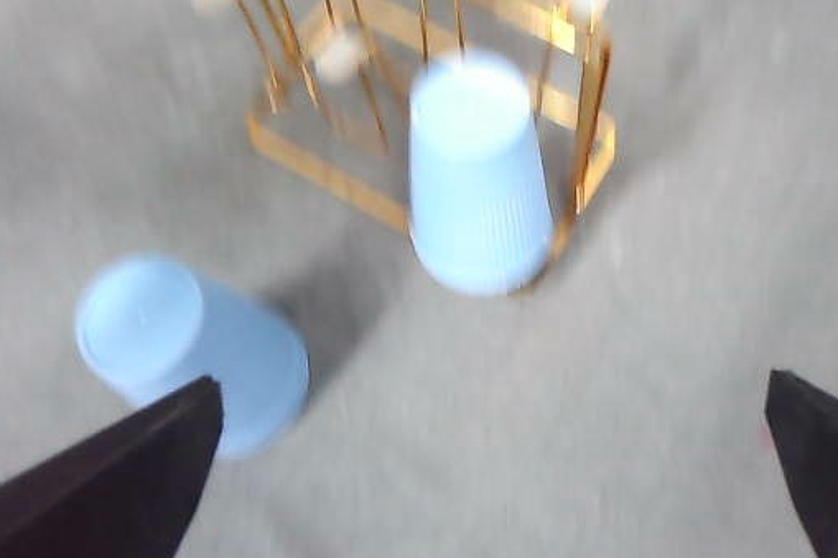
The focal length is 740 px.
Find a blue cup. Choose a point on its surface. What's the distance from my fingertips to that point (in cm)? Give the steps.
Where the fingertips would meet: at (500, 397), depth ≈ 12.3 cm
Blue cup: at (483, 223), depth ≈ 37.4 cm
Ahead = object depth - fingertip depth = 37.4 - 12.3 = 25.1 cm
Right of the fingertips ≈ -0.7 cm
Down from the fingertips ≈ -2.8 cm
Distance = √(ahead² + right² + down²) = √(25.1² + (-0.7)² + (-2.8)²) = 25.3 cm
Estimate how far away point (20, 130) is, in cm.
52.0
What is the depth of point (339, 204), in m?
0.489
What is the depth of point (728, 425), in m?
0.425
